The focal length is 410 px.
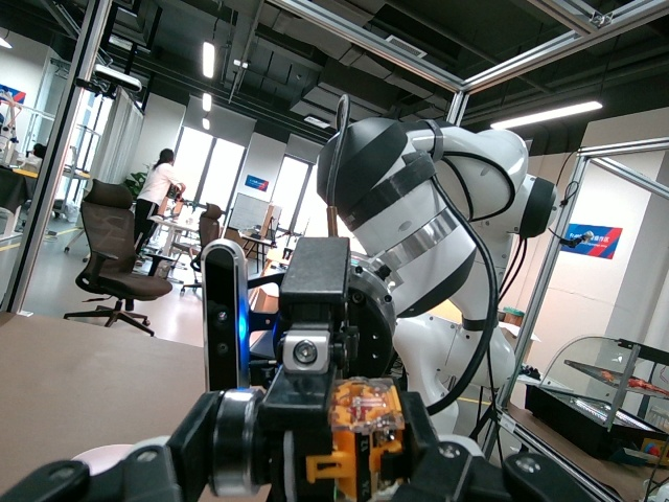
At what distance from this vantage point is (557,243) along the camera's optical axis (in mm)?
1623

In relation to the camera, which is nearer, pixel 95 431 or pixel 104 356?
pixel 95 431

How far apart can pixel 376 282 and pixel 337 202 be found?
4.56 inches

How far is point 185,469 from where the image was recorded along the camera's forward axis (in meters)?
0.118

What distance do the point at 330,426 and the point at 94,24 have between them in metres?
1.290

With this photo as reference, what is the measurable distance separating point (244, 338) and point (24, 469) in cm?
66.0

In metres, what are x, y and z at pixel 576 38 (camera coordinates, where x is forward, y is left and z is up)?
(0.971, -0.577, 0.526)

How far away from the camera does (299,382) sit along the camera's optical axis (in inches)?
5.25

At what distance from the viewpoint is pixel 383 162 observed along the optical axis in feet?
1.141

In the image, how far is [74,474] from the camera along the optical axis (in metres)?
0.102

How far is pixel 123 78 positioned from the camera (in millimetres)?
1075

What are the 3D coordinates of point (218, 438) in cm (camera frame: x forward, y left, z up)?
(12.7, 3.7, -5.8)

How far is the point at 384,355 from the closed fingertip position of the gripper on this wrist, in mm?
105

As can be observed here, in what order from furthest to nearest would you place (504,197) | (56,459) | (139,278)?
1. (139,278)
2. (56,459)
3. (504,197)

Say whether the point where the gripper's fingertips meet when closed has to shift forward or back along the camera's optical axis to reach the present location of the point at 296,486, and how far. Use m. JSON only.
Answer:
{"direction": "back", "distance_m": 0.042}

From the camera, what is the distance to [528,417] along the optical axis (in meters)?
1.729

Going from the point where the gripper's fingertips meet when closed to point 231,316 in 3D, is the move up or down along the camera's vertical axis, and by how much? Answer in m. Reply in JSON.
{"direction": "up", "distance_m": 0.031}

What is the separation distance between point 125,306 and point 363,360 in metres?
3.038

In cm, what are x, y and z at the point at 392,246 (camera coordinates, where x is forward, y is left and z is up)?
(36.2, -4.9, 0.8)

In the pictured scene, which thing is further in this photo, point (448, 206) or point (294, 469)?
point (448, 206)

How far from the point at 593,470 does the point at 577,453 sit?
4.48 inches

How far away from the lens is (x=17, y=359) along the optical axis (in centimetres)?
90.3

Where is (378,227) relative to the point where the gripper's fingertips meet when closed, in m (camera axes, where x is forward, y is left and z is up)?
(0.196, -0.047, 0.087)

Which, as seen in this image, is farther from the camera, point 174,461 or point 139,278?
point 139,278

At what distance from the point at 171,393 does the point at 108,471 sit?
97.0 centimetres

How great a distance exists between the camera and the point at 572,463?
137.5 cm

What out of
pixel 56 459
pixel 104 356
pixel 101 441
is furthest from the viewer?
pixel 104 356
